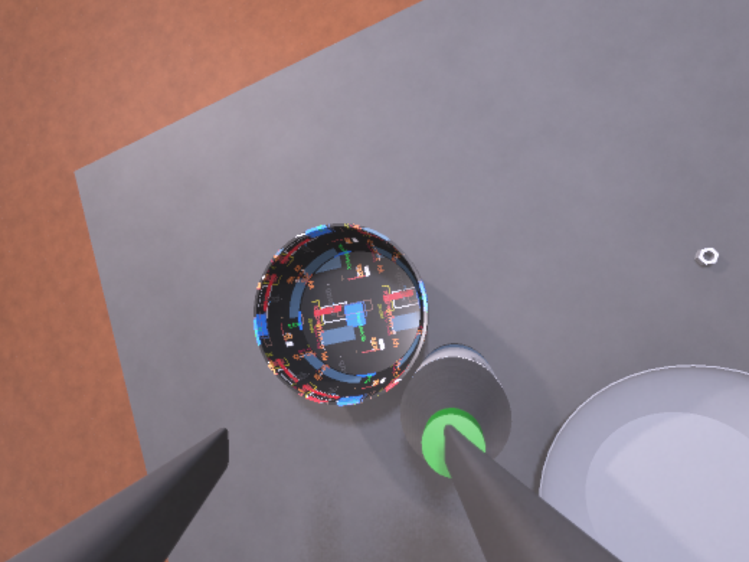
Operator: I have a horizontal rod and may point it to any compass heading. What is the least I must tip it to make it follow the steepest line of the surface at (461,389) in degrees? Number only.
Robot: 61
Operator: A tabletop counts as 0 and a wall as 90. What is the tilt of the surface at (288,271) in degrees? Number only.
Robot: 83
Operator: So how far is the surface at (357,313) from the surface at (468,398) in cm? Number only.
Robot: 18.6
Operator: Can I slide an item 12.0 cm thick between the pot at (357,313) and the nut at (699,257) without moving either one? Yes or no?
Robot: yes
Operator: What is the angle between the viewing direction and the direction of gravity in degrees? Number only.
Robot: 13
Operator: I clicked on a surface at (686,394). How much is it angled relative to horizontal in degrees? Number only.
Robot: 27
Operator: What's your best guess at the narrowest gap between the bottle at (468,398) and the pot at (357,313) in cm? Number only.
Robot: 0.5
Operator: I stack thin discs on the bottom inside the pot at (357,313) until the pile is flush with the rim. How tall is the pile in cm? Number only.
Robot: 7.2
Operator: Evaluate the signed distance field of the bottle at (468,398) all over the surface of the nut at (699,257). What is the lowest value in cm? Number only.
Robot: 19.5
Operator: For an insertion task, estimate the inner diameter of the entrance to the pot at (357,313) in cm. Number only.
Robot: 14.2
